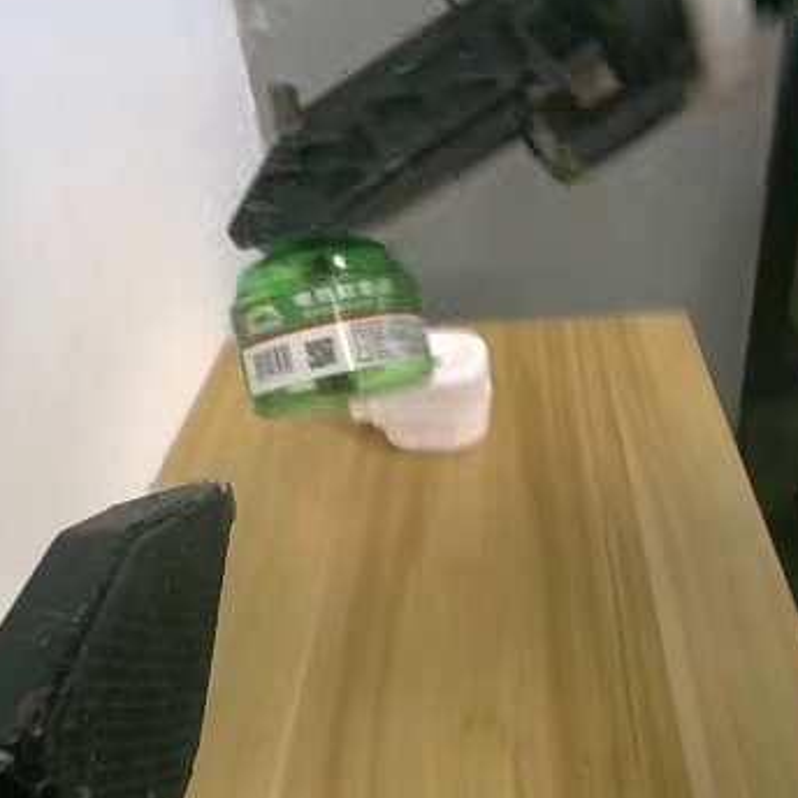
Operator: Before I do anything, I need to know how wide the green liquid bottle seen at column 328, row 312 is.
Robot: The width of the green liquid bottle seen at column 328, row 312 is 4.0 centimeters.
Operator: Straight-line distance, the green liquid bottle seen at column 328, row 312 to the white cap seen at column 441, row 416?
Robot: Between the green liquid bottle seen at column 328, row 312 and the white cap seen at column 441, row 416, the distance is 28.9 centimeters.
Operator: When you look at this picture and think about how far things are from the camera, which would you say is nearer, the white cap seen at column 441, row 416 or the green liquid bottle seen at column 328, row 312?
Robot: Between the white cap seen at column 441, row 416 and the green liquid bottle seen at column 328, row 312, the one more in the foreground is the green liquid bottle.
